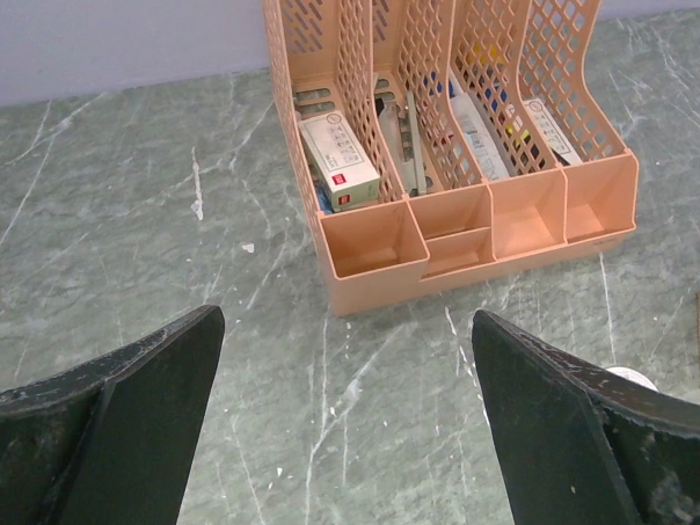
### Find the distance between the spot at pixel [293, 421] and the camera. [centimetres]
about 40.4 cm

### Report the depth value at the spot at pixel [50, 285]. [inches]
about 17.8 in

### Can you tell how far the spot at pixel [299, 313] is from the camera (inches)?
about 17.8 in

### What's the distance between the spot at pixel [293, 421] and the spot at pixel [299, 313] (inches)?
about 4.0 in

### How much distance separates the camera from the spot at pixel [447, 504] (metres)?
about 0.379 m

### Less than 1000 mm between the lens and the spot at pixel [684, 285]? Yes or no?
yes

